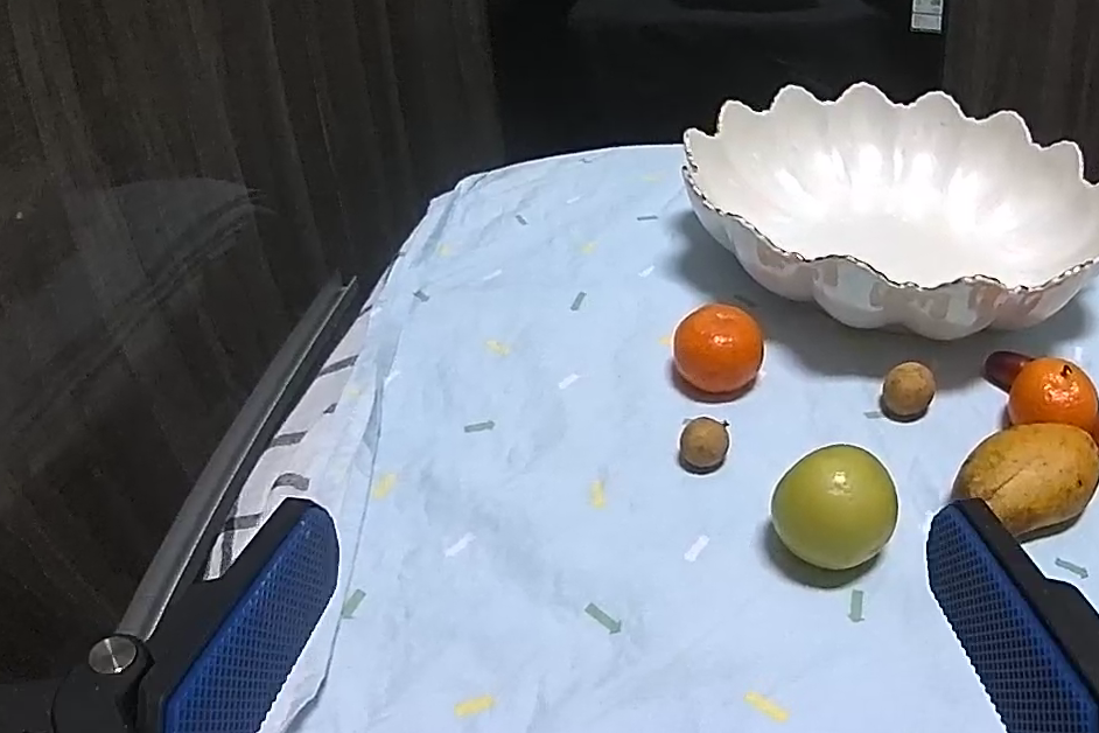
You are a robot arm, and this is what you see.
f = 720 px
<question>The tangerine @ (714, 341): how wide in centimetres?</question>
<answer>about 4.4 cm</answer>
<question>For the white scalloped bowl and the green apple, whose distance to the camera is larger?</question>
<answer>the white scalloped bowl</answer>
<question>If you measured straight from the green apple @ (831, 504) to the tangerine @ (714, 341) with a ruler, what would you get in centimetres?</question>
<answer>about 11.6 cm</answer>
